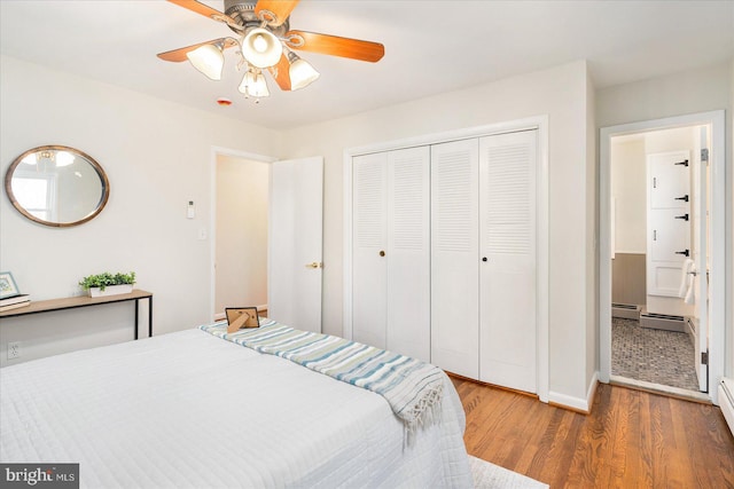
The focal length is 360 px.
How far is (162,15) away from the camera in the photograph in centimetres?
199

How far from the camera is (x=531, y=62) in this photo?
254cm

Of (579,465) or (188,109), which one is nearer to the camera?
(579,465)

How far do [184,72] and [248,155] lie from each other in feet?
4.23

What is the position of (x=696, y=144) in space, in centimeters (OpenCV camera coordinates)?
(268, -81, 295)

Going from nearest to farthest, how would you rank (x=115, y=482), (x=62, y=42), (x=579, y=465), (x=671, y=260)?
(x=115, y=482) < (x=579, y=465) < (x=62, y=42) < (x=671, y=260)

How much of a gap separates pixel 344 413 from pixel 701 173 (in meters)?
3.26

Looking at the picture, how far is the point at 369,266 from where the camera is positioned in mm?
3615

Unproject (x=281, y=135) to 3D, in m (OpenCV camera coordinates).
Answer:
(-1.02, -1.30, 4.31)

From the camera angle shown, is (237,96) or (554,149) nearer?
(554,149)

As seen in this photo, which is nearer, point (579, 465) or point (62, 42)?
point (579, 465)

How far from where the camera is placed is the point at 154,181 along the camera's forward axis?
322cm

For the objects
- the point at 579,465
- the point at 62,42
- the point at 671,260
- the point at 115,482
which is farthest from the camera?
the point at 671,260

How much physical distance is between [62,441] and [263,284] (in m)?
4.63

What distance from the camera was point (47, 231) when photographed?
2.68 metres

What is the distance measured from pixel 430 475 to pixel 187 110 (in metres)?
3.55

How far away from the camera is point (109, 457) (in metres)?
1.01

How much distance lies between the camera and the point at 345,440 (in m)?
1.16

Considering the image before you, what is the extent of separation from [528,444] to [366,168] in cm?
263

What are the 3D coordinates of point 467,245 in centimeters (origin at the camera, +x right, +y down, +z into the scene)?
(83, 1, 301)

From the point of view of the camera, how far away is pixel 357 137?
367 centimetres

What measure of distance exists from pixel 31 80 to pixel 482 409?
13.0 ft

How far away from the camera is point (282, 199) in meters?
4.12
